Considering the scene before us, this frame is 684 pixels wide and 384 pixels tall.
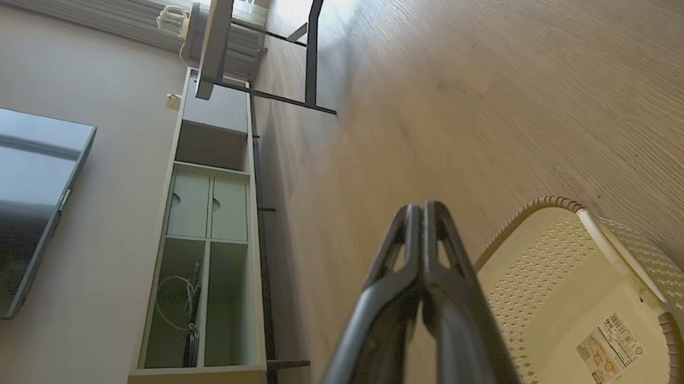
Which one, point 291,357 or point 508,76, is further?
point 291,357

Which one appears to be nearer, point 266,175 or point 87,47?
point 266,175

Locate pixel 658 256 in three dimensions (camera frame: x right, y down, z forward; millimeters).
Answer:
(323, 70, 391)

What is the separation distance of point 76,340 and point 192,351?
457 mm

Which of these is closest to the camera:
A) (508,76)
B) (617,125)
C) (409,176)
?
(617,125)

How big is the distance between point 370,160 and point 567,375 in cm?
80.7

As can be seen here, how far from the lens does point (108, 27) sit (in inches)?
131.11

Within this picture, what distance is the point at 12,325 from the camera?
1.643m

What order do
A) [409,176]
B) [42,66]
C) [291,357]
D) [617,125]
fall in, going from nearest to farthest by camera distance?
[617,125] → [409,176] → [291,357] → [42,66]

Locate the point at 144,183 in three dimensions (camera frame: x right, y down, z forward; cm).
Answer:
(-97.9, -5.0, 233.2)

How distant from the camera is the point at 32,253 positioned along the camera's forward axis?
177.1 cm

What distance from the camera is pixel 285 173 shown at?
2.138m

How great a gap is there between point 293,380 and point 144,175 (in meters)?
1.366

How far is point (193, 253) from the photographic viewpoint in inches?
68.66

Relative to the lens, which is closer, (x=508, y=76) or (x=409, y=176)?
(x=508, y=76)

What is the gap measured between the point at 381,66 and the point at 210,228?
0.961 meters

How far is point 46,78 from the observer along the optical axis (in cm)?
272.5

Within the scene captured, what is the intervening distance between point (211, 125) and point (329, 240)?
1.127 metres

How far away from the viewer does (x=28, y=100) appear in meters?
2.524

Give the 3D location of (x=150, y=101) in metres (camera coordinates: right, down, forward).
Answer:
(-1.201, -0.590, 2.888)

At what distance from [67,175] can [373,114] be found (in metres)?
1.560

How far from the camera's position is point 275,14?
3.169 metres

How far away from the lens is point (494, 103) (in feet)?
2.407
